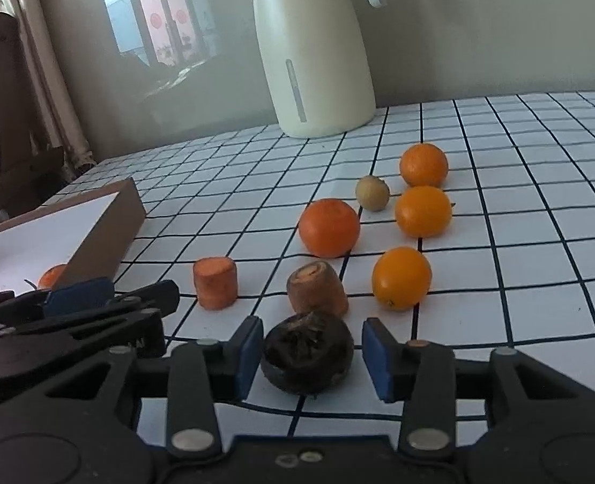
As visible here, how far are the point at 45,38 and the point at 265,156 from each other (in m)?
0.602

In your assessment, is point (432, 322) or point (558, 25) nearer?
point (432, 322)

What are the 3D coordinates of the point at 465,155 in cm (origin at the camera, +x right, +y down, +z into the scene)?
(15.8, -8.1, 34.8)

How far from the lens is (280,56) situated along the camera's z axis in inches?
17.48

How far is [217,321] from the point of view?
0.236 m

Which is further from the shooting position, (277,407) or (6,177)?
(6,177)

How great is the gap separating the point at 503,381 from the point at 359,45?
1.535 feet

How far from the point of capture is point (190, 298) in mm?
264

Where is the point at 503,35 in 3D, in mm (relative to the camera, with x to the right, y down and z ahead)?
(292, -294, 460)

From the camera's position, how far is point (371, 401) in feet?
0.529

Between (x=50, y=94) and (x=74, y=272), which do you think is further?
(x=50, y=94)

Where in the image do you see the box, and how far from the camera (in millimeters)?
(108, 227), 321 millimeters

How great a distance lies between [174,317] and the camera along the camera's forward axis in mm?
251

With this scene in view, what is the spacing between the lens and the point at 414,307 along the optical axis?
0.204 meters

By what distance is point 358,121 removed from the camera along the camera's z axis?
481 mm

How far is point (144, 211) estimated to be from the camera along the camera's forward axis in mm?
407

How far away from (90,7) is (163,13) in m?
0.183

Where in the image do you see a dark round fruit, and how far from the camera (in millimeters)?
[307, 358], 139 millimeters

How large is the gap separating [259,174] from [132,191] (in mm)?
139
